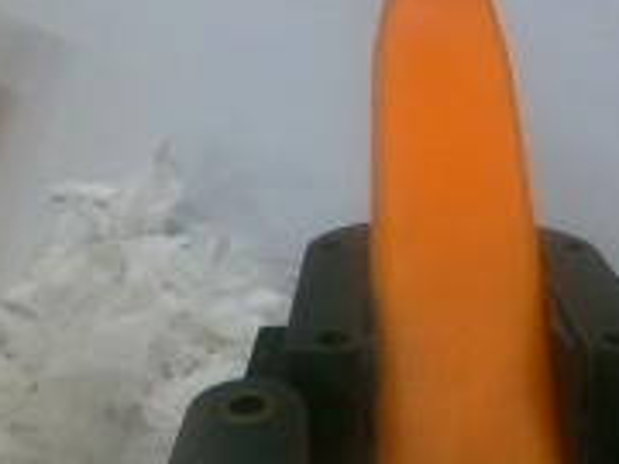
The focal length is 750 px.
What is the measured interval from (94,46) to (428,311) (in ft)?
0.851

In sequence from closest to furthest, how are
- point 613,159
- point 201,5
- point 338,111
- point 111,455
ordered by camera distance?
point 111,455 < point 613,159 < point 338,111 < point 201,5

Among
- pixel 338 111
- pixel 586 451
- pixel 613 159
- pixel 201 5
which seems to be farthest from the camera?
pixel 201 5

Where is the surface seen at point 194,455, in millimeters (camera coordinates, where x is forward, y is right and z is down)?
(66, -10, 19)

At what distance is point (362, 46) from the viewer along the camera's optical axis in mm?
284

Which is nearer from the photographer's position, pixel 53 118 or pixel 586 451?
pixel 586 451

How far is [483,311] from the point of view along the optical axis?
88mm

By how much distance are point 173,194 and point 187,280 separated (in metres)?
0.027

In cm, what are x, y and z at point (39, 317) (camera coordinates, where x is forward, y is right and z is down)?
(22.5, -7.8, 2.5)

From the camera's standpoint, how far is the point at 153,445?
7.56 inches

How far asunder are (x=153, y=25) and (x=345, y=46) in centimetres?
8.4

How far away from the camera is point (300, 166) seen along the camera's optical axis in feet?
0.818

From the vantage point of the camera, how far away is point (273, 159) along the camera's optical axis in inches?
9.99

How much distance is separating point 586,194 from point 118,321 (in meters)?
0.144

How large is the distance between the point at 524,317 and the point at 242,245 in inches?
6.01

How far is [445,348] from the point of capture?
0.086 metres

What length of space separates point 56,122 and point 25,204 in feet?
0.133

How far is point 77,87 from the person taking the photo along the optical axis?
297 mm

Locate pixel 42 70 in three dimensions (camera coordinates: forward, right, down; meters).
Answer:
(0.308, -0.105, -0.064)

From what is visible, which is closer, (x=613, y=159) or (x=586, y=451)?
(x=586, y=451)

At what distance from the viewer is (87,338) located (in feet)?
0.712

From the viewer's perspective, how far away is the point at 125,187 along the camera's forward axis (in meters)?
0.252

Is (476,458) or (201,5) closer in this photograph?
(476,458)
